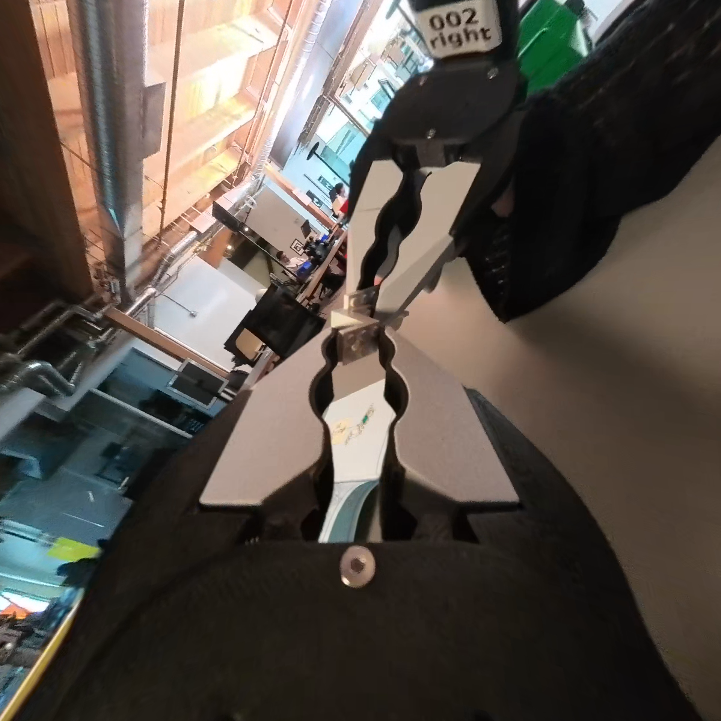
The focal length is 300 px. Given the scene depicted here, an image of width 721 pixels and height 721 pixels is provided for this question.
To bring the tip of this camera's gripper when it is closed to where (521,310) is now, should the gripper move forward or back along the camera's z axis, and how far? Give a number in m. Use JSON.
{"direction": "forward", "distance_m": 0.077}

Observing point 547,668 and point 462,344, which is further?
point 462,344

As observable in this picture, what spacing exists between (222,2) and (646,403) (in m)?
6.161

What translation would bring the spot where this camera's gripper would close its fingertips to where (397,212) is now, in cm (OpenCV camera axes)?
(2.2, -7.3, 2.8)

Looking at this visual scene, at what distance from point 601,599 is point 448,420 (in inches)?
1.72

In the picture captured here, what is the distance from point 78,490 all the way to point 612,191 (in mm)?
6667

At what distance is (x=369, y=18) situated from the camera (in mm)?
4846

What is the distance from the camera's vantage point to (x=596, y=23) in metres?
0.803

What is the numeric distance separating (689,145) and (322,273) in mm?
3095

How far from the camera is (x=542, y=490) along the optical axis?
0.217 feet

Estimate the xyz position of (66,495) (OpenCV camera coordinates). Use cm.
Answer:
(-444.3, 203.3, 456.8)

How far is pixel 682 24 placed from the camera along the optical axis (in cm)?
16.5

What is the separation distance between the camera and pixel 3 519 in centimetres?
419.7

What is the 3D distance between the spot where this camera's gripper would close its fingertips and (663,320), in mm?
156

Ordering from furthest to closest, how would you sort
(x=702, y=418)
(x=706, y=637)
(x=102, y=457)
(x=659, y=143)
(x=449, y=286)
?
(x=102, y=457) > (x=449, y=286) > (x=659, y=143) > (x=702, y=418) > (x=706, y=637)

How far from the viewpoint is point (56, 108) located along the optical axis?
8.535ft

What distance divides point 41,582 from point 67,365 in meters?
3.036

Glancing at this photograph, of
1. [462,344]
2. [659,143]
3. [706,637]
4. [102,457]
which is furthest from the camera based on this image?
[102,457]

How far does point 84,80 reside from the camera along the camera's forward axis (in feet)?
7.021

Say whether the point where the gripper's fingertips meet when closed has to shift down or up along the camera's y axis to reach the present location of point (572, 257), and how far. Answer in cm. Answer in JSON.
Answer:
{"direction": "up", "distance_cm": 5.3}

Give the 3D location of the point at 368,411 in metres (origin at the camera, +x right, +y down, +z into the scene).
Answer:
(0.009, 0.059, 0.349)

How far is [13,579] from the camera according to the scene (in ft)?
13.444

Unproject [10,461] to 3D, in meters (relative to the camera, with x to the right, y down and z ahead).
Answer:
(-4.981, 1.441, 4.307)

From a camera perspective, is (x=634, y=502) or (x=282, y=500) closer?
(x=282, y=500)

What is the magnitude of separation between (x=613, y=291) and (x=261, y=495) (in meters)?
0.230

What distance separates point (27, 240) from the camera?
322.6cm

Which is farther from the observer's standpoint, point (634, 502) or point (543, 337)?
point (543, 337)
